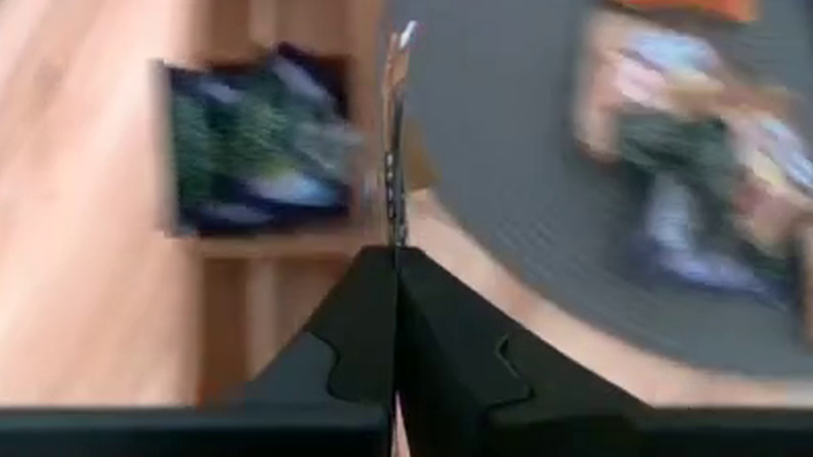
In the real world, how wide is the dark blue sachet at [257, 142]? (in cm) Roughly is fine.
5 cm
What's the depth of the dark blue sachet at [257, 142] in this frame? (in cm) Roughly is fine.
26 cm
